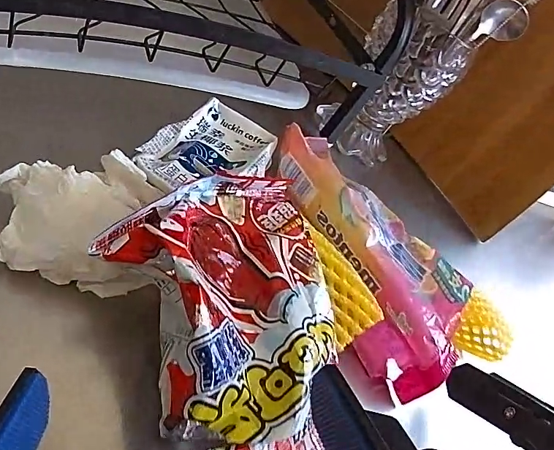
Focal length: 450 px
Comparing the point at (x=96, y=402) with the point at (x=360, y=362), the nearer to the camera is the point at (x=96, y=402).
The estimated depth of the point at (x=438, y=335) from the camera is 0.219 m.
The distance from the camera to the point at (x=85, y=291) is 0.173 m.
